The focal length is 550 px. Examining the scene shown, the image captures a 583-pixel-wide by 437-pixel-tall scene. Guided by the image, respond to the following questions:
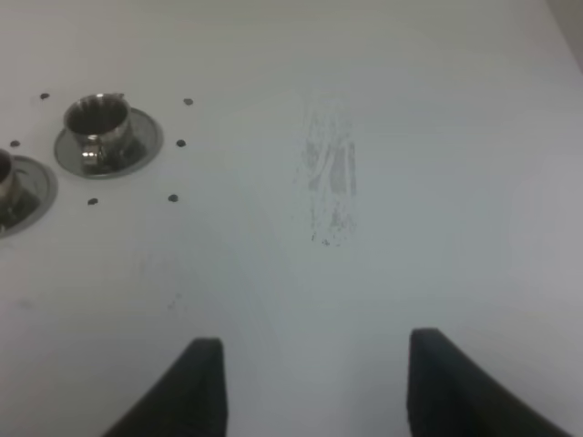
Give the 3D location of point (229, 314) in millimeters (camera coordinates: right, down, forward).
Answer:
(-42, 64, 380)

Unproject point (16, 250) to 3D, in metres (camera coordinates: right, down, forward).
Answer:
(-0.209, 0.022, 0.425)

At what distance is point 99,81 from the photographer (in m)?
0.556

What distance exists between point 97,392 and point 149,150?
40.1 centimetres

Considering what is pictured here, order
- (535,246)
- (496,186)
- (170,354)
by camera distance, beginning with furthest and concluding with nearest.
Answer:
1. (496,186)
2. (535,246)
3. (170,354)

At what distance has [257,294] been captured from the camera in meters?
0.390

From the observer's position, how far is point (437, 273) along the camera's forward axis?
0.394 m

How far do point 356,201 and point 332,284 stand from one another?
0.082 m

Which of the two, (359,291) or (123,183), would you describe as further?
(123,183)

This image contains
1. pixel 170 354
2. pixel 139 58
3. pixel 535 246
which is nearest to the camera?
pixel 170 354

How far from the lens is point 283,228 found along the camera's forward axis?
427 mm

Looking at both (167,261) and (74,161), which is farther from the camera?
(74,161)

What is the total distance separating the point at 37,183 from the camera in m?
0.461

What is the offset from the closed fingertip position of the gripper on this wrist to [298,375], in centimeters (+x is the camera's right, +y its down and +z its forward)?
(0.1, 6.7, 23.1)

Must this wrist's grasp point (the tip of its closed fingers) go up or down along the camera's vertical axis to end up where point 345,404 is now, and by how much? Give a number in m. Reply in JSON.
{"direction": "down", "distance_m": 0.081}

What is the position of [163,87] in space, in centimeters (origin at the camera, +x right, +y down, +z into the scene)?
(-12.5, -13.3, 54.6)

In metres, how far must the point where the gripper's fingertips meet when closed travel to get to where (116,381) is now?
0.267

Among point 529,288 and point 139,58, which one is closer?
point 529,288

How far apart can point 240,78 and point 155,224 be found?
7.66 inches

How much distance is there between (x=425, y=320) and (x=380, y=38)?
0.338 m

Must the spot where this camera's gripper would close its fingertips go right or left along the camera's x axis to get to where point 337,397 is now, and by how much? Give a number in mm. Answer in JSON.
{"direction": "right", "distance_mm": 25}

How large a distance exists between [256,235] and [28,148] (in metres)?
0.234

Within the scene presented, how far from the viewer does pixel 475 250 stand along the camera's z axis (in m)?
0.405

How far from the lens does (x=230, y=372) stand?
13.86 inches

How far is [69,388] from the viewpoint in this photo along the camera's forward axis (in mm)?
96

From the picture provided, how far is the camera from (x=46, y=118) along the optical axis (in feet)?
1.713

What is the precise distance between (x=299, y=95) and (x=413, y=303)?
246 mm
